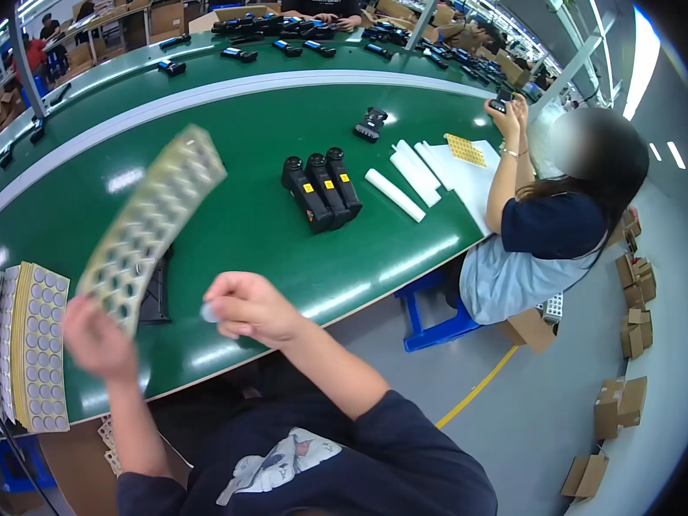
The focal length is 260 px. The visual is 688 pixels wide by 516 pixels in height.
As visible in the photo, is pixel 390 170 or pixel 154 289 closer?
pixel 154 289

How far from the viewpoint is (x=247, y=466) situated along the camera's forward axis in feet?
1.032

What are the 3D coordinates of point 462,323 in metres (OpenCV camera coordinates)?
(0.462, 0.250, 0.930)

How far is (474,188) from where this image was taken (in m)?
0.730

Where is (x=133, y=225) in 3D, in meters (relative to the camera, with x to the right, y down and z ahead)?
(-0.274, -0.046, 0.262)

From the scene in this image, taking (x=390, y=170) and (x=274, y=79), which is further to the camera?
(x=274, y=79)

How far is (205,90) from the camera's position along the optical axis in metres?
0.593

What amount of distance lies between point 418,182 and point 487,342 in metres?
1.243

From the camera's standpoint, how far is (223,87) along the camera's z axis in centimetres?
62.6

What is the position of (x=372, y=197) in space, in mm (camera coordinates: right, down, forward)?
(67, -142, 609)

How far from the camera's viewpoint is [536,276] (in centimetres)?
61.1

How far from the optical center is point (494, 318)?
0.787m

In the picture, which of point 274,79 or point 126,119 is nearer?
point 126,119

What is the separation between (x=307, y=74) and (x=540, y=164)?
108.6 centimetres

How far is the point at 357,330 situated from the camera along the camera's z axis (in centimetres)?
115.8

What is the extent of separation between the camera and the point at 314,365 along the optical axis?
13.40 inches

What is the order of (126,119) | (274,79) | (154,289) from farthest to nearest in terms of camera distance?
(274,79), (126,119), (154,289)

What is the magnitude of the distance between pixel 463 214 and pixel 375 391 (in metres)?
0.560

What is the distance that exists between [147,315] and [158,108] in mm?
591

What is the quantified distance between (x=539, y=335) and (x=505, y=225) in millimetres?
1030

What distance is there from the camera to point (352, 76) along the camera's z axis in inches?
36.46

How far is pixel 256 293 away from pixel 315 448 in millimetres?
225

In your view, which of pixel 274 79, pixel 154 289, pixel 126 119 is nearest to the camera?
pixel 154 289
